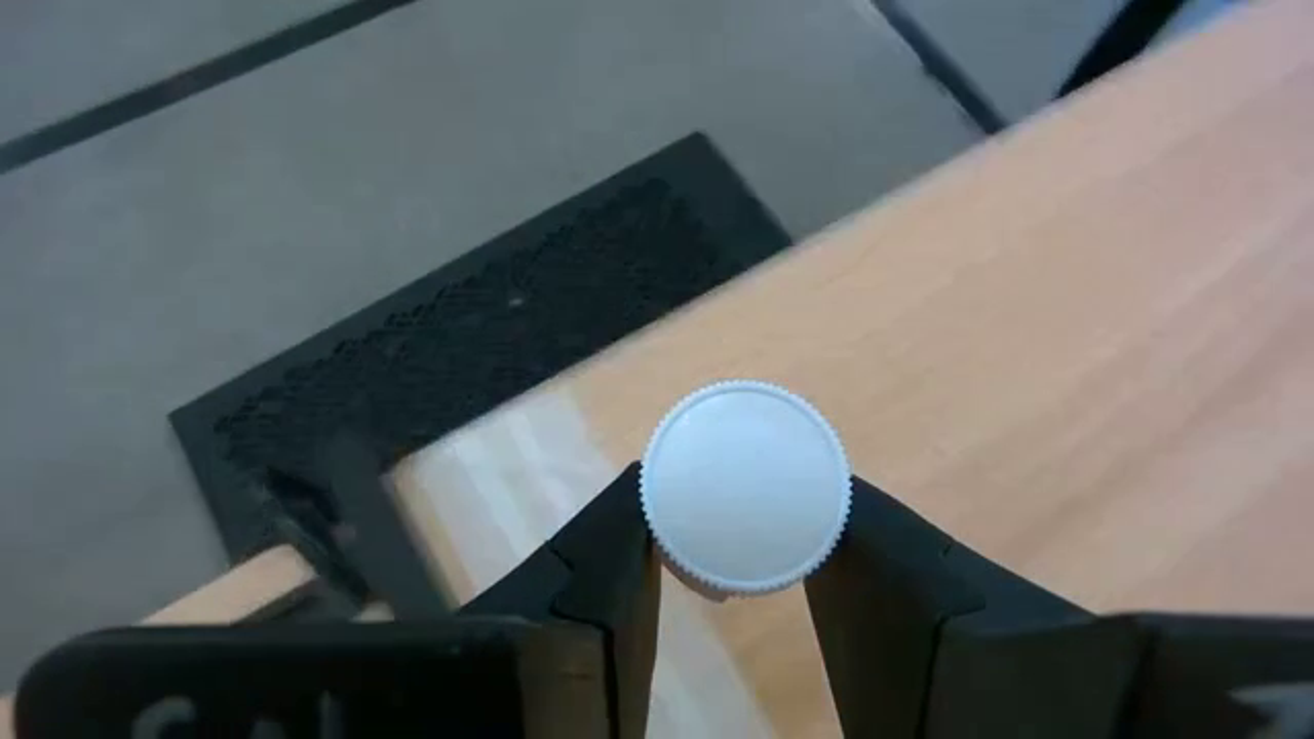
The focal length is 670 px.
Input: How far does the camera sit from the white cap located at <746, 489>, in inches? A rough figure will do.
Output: 3 inches
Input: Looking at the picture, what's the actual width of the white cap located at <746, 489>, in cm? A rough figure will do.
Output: 3 centimetres
